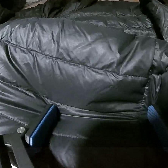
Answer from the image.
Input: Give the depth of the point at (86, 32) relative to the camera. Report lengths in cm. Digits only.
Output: 9.7
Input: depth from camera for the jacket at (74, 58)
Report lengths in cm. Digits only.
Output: 9.9
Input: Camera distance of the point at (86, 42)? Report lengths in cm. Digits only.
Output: 9.4
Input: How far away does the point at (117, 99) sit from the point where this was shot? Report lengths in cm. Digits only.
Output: 10.0
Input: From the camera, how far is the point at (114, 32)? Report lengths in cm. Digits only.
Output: 9.4
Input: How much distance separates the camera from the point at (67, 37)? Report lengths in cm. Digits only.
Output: 9.9
